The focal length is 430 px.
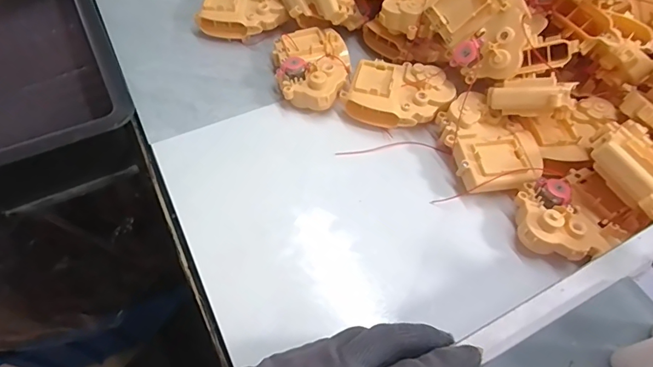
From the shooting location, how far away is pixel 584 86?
415mm

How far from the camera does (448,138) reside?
0.377 m

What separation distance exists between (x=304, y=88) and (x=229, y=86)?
8.3cm

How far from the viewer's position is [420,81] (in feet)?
1.313

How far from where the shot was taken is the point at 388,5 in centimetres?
41.8

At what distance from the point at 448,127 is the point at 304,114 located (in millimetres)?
138

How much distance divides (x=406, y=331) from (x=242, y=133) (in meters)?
0.244

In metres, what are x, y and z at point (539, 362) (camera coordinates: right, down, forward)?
(0.114, 0.096, 0.228)

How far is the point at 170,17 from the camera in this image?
48.3 cm

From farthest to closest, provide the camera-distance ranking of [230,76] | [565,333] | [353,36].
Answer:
[353,36]
[230,76]
[565,333]

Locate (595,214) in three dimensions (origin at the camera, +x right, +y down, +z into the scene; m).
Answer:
(0.215, 0.025, 0.340)

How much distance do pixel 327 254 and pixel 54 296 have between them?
16.17 inches

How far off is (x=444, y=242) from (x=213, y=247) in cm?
18.7

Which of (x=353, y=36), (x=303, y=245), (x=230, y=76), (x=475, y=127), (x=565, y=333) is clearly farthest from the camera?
(x=353, y=36)

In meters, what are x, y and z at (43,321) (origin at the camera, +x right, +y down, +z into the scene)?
(-0.378, 0.184, 0.568)

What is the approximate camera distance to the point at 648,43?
16.06 inches

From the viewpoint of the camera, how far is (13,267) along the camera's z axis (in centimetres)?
47.1

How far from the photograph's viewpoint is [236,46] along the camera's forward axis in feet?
1.516

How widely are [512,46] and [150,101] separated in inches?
13.21

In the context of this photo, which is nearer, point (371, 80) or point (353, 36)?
point (371, 80)

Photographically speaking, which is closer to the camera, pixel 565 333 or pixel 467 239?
pixel 565 333

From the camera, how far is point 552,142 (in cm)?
37.8
